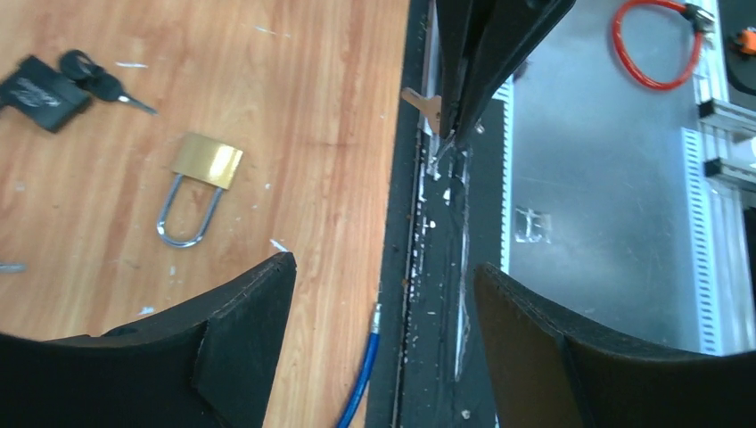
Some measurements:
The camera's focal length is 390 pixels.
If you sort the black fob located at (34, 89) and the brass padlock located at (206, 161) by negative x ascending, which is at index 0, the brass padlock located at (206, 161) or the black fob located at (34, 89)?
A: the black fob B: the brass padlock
B: the brass padlock
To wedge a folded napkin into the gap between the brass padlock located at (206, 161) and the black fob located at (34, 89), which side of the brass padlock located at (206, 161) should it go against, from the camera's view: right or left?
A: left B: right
A: left
